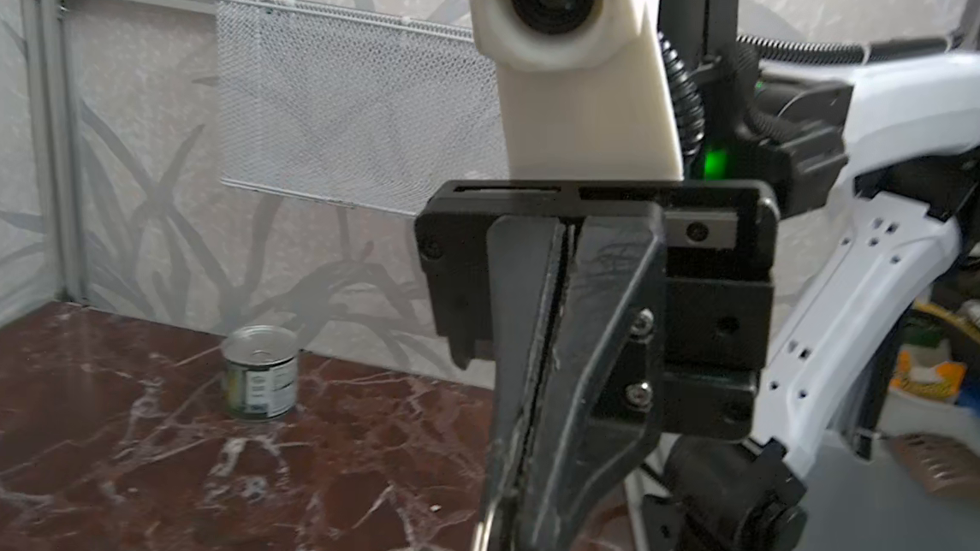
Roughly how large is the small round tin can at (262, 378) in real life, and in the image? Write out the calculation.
True size ≈ 9.1 cm
Edges: (258, 325), (266, 417)
Size in the image = √((266 - 258)² + (417 - 325)²) = 92 px
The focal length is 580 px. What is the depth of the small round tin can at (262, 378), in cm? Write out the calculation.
Depth = focal length × true size / size in the image = 580 × 9.1 / 92 = 57.4 cm
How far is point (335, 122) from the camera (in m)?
0.679
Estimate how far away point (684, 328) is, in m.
0.167
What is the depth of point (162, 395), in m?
0.592
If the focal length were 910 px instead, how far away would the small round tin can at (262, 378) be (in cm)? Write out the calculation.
Depth = focal length × true size / size in the image = 910 × 9.1 / 92 = 90.0 cm
